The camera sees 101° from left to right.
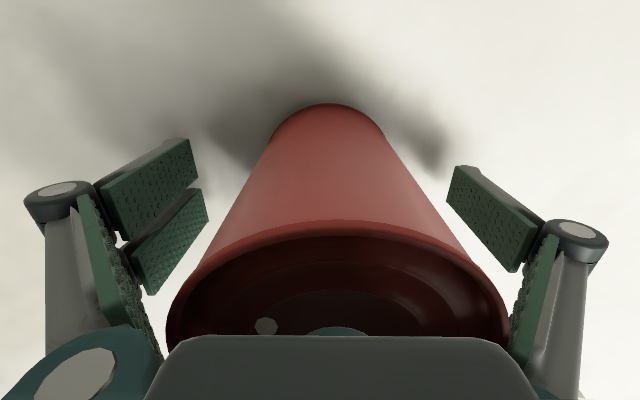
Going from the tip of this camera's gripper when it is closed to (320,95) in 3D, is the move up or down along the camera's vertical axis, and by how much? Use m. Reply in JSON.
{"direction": "up", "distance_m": 0.056}

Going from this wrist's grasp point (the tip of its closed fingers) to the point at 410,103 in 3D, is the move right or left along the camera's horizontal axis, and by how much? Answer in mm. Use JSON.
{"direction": "right", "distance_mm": 56}

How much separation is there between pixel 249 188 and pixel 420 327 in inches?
2.60

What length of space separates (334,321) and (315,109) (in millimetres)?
126

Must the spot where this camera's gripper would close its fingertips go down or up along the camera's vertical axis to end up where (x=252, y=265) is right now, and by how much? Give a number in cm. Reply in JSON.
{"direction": "down", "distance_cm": 2.6}

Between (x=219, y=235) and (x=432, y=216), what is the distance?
2.25 inches

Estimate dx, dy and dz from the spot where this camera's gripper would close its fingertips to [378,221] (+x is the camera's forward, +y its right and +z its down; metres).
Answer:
(-0.120, 0.009, 0.015)

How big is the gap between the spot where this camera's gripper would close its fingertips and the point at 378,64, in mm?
80

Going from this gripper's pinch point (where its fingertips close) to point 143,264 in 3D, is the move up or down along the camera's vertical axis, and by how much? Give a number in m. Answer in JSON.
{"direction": "down", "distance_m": 0.041}

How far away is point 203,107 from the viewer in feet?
0.576

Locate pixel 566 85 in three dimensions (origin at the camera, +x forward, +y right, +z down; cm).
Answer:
(16.7, 15.5, -7.2)

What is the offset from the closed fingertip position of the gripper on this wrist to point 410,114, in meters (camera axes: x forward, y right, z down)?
(0.001, 0.057, -0.046)

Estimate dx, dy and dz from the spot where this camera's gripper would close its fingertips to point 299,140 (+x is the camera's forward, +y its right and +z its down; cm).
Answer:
(-6.5, -1.2, -1.4)

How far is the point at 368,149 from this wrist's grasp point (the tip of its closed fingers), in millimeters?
77

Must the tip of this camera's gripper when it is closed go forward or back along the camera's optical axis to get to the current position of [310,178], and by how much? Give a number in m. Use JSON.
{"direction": "back", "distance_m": 0.101}

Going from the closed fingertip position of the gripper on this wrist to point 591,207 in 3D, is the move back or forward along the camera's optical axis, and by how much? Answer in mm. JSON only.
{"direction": "forward", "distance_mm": 35}

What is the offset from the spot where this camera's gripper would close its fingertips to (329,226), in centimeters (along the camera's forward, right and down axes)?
(-12.4, -0.1, 1.6)

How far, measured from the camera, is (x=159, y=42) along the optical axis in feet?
0.517

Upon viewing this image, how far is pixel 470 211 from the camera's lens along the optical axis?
15.2 centimetres

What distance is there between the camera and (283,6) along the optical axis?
14.8 centimetres
